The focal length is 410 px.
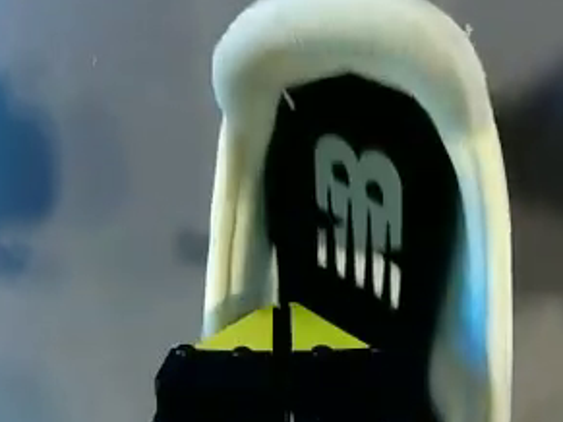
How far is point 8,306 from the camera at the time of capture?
236 millimetres

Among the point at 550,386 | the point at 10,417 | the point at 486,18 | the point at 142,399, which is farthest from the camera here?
the point at 10,417

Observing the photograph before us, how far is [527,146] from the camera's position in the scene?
6.00 inches

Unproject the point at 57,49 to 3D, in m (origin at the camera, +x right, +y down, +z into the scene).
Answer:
(-0.129, -0.087, 0.194)

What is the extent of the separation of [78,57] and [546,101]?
235 mm

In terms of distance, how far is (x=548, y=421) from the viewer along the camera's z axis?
17.1 cm

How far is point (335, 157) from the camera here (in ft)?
0.41

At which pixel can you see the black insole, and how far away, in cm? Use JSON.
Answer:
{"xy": [360, 223], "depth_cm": 13.1}

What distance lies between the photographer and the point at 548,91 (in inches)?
5.74

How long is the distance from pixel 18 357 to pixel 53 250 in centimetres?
10.9

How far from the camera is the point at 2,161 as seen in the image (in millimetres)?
215

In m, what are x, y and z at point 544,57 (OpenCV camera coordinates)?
(0.117, -0.063, 0.143)

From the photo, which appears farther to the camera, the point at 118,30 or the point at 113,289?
the point at 113,289

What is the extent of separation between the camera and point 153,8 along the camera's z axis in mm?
177

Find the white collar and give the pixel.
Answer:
[347,24]

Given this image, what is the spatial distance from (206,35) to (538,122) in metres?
0.16

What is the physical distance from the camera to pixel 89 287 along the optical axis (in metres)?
0.21

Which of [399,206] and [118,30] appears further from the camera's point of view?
[118,30]

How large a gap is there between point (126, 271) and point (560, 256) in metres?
0.21
